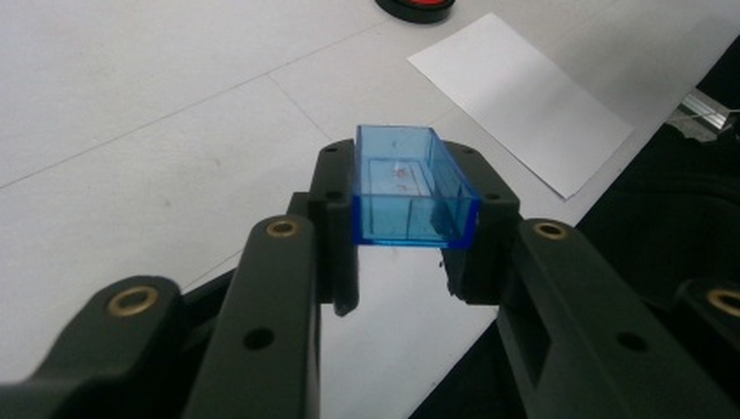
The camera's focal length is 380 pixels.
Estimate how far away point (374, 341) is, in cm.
17.4
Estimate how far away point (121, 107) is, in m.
0.209
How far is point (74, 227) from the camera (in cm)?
17.3
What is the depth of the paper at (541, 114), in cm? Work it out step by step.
True size ≈ 14.6 cm
Opposite edges: (453, 37), (600, 165)
Apparent size = √((600 − 453)² + (165 − 37)²) = 195 px
Depth = focal length × true size / apparent size = 380 × 14.6 / 195 = 28.5 cm
